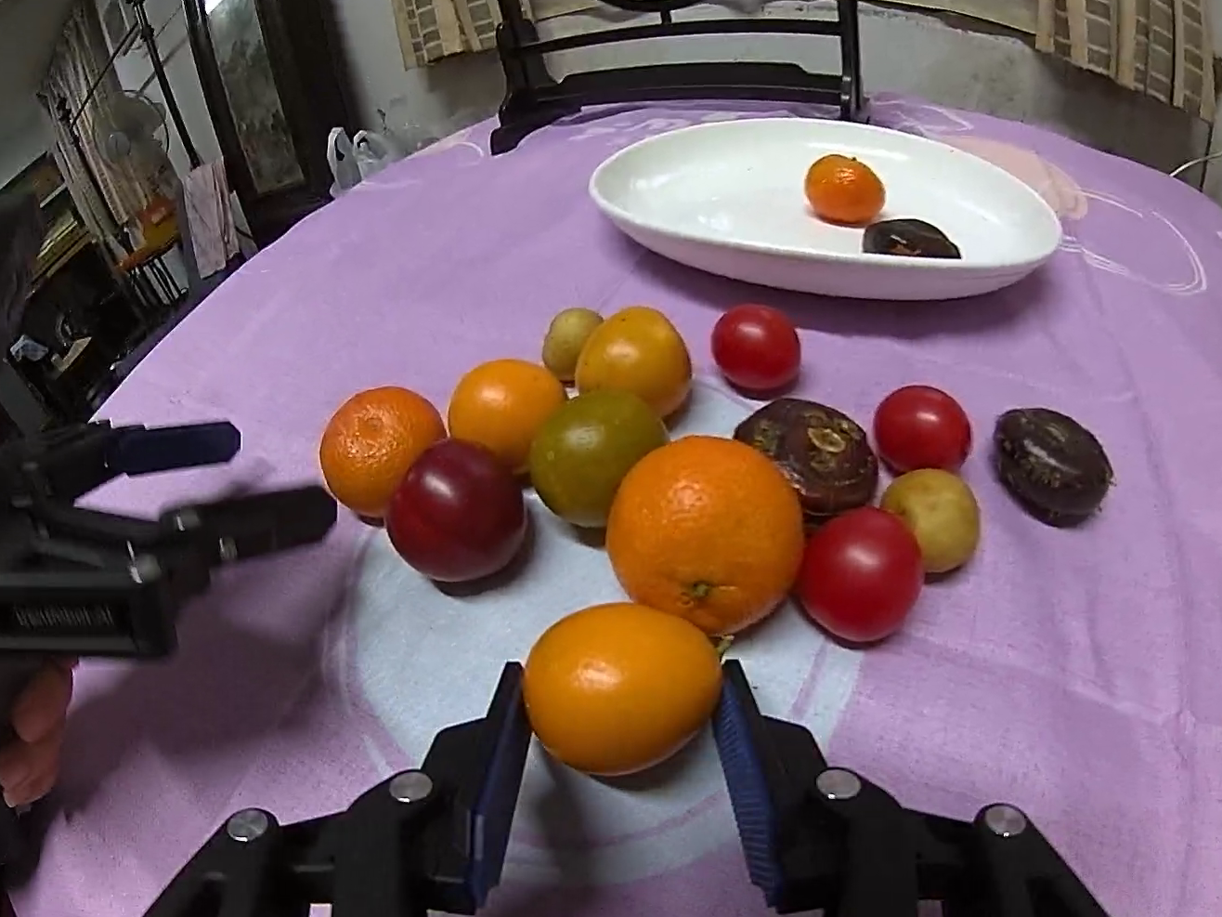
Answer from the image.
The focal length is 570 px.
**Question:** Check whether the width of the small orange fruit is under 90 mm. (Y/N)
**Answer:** Y

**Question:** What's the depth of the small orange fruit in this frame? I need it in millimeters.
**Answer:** 98 mm

